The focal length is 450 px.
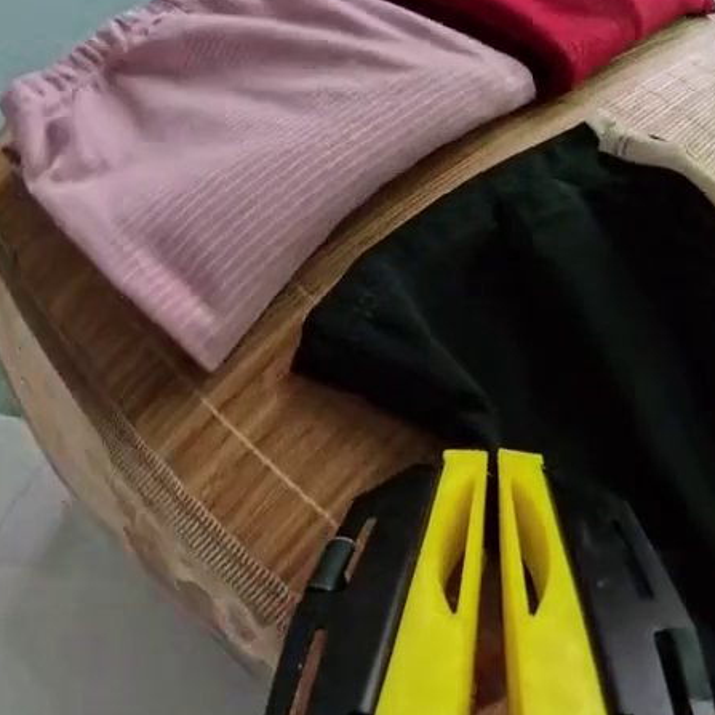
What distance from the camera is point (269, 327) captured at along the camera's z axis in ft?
0.785

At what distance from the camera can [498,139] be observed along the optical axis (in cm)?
29.1

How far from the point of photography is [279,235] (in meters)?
0.215

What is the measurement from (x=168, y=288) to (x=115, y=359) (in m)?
0.066

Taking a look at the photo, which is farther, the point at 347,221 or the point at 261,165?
the point at 347,221

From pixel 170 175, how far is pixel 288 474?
0.163 metres

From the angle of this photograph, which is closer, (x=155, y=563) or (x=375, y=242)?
(x=155, y=563)

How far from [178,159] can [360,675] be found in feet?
0.836

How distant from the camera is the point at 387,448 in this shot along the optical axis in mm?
205

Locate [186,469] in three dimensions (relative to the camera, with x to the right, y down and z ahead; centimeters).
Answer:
(-8.4, 4.9, 21.1)

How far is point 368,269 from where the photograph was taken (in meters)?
0.235

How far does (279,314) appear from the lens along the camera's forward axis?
9.54 inches

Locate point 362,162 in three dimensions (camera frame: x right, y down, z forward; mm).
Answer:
(-2, -99, 227)

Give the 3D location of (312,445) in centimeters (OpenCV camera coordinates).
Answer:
(-2.2, 4.0, 21.0)

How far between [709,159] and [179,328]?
0.392 m

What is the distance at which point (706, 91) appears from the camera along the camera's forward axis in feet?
1.064

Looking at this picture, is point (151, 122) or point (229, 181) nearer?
point (229, 181)

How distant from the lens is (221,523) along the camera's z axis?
0.649ft

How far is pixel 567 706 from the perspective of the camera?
0.158ft

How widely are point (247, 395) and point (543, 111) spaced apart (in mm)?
290

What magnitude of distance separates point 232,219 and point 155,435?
10.8 centimetres
